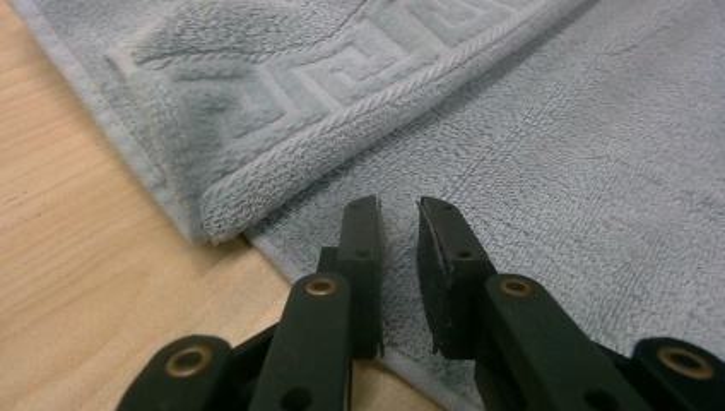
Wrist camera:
Which is nearer in depth, point (x=636, y=47) or the towel near (x=554, y=172)?
(A) the towel near (x=554, y=172)
(B) point (x=636, y=47)
A
Tell me the distance from the viewpoint to point (x=199, y=21).
(A) 5.0 centimeters
(B) 14.5 centimeters
(C) 8.5 centimeters
(D) 24.6 centimeters
B
Find the distance between point (x=29, y=148) and the camera.
(A) 19.7 centimeters
(B) 13.8 centimeters
B
